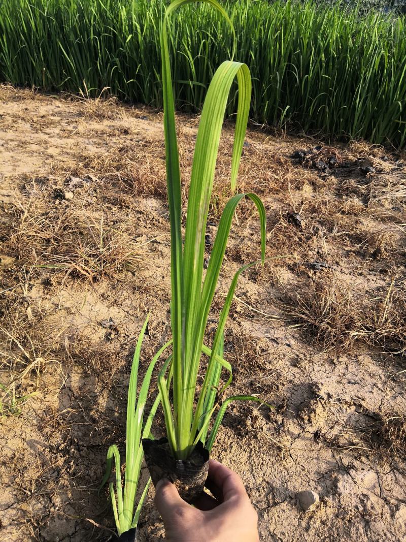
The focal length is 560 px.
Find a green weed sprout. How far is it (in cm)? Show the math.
Pixel: (133, 444)
Opposite edges: (120, 534), (147, 317)
Size in pixels = √((147 - 120)² + (534 - 317)²) = 219 px
True size ≈ 40.7 cm
Distance from the camera = focal length × true size / size in pixels = 560 × 40.7 / 219 = 104.1 cm
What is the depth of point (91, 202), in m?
1.901
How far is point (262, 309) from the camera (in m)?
1.518
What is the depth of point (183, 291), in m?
0.836
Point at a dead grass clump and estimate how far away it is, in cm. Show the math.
Pixel: (74, 243)
Opposite edges: (9, 232), (142, 255)
Size in pixels = √((142 - 9)² + (255 - 232)²) = 135 px
True size ≈ 39.3 cm
Distance from the camera = focal length × true size / size in pixels = 560 × 39.3 / 135 = 163.0 cm
